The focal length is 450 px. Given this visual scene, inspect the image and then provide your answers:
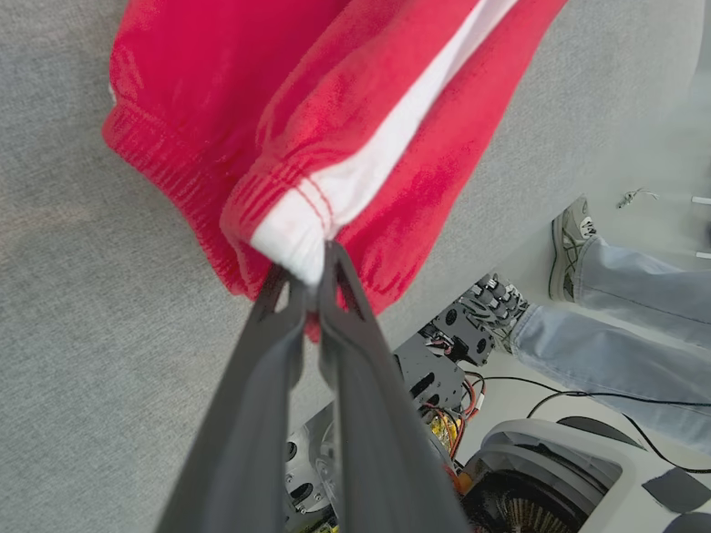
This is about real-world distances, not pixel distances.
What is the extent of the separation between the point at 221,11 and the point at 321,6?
0.044 meters

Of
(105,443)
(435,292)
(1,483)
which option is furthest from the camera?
(435,292)

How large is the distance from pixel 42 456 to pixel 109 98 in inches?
5.84

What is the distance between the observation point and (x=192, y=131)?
0.518 ft

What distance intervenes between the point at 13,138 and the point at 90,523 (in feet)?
0.590

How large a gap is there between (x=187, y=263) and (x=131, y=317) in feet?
0.104

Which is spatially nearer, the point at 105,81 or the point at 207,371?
the point at 105,81

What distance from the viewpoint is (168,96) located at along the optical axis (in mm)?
153

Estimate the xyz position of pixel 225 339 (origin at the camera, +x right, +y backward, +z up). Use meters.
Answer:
(-0.064, -0.215, -0.036)

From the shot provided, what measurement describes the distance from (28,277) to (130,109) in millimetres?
72

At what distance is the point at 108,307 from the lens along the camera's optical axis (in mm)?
170

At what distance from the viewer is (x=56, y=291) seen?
0.509ft

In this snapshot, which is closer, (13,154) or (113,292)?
(13,154)

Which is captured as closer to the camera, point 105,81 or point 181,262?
point 105,81

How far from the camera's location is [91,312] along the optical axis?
16.6cm

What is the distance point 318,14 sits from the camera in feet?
0.583

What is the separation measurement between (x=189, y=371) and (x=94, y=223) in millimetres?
85

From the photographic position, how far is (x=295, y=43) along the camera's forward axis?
0.175m

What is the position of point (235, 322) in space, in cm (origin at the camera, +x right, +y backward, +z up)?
(-5.9, -21.6, -2.8)

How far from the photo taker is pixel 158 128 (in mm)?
152

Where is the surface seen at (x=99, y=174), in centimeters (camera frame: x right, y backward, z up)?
(-9.5, -15.2, 3.4)

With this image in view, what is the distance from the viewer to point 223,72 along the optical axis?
0.533 ft

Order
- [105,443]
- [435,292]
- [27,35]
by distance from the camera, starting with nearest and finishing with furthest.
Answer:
[27,35] < [105,443] < [435,292]
